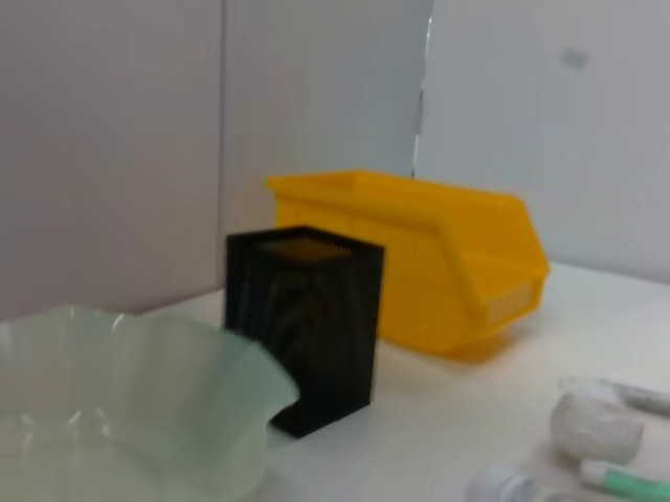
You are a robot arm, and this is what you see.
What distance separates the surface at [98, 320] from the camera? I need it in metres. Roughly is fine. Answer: 0.39 metres
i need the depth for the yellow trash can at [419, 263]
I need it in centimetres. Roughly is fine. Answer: 48 centimetres
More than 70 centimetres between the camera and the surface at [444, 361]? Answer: Nope
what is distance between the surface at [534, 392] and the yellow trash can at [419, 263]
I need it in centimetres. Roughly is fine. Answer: 12 centimetres
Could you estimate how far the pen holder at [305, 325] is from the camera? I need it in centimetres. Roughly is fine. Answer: 35 centimetres
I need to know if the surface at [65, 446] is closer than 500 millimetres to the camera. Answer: Yep
